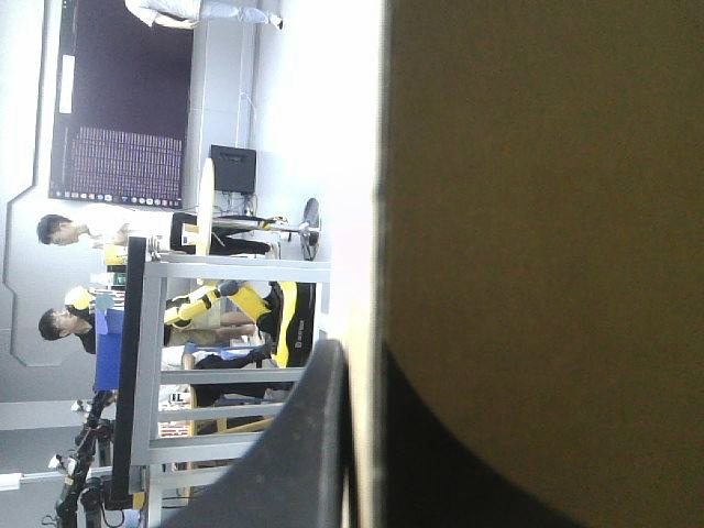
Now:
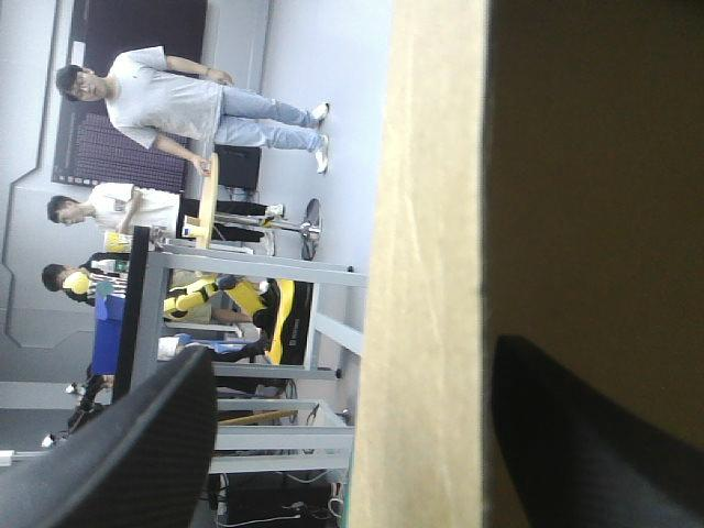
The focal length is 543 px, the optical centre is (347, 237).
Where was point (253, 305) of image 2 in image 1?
[257, 309]
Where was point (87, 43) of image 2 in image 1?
[77, 57]
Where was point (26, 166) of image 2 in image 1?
[23, 184]
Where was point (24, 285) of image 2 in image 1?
[26, 304]
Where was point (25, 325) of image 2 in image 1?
[30, 343]
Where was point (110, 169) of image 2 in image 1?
[107, 182]
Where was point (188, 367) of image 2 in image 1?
on the gripper
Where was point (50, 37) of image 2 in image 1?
[38, 53]
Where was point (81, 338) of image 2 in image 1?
[88, 352]
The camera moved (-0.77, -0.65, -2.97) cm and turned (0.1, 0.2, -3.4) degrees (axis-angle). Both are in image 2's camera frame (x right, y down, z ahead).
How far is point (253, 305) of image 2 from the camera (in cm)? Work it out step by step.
Same point in image 1: (257, 309)
Lens distortion: small
Without the rotation = (257, 309) rotated by (-0.1, -0.2, 3.4) degrees = (251, 304)
Shift in x = 251 - 253 = -2 px, too small to triangulate
Depth ~ 437.4 cm
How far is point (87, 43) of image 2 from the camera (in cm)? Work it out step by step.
Same point in image 1: (77, 57)
Lens distortion: small
Without the rotation = (77, 57) rotated by (-0.1, -0.2, 3.4) degrees = (86, 42)
Shift in x = 86 - 87 = -1 px, too small to triangulate
Depth ~ 524.9 cm
